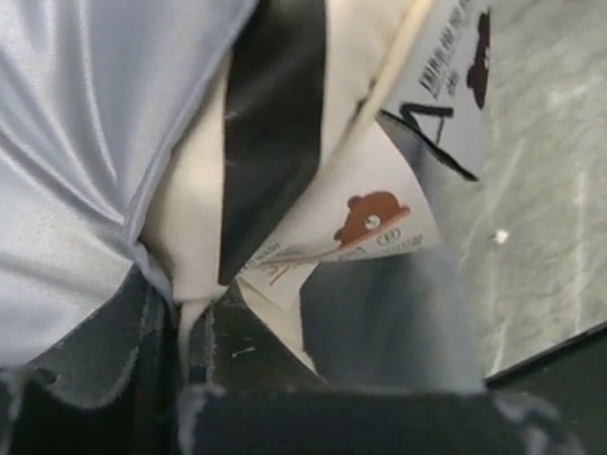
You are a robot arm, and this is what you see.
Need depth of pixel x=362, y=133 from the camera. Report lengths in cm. About 11.5 centimetres.
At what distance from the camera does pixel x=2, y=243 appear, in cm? About 17.4 centimetres.
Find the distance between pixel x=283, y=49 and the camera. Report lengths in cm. About 11.1 centimetres.
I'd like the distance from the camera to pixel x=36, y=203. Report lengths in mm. About 171 millimetres.
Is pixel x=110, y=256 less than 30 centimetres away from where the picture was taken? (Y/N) Y.
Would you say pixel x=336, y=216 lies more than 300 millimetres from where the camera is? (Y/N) N.
